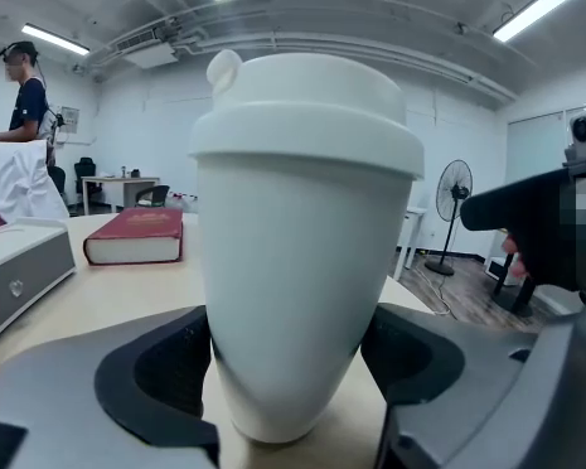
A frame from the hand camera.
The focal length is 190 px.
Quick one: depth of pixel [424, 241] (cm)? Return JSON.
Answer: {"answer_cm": 277.0}
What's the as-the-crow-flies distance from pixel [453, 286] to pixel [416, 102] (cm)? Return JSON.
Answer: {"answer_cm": 262.0}
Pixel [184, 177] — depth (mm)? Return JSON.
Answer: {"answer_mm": 2869}
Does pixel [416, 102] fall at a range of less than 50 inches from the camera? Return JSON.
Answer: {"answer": false}
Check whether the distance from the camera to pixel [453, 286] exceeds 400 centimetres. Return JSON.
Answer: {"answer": false}
